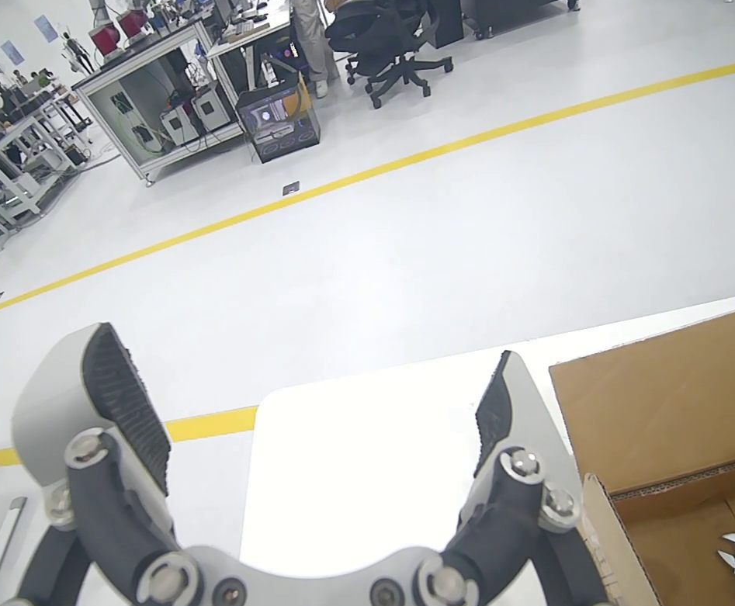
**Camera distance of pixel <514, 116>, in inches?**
approximately 90.6 inches

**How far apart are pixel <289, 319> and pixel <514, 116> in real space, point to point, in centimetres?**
approximately 176.4 centimetres

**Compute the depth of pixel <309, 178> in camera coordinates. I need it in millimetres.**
approximately 2447 millimetres

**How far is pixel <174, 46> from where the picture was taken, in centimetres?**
approximately 258.8 centimetres

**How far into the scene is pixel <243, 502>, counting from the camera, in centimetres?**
approximately 113.9 centimetres

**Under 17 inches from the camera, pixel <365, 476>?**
no

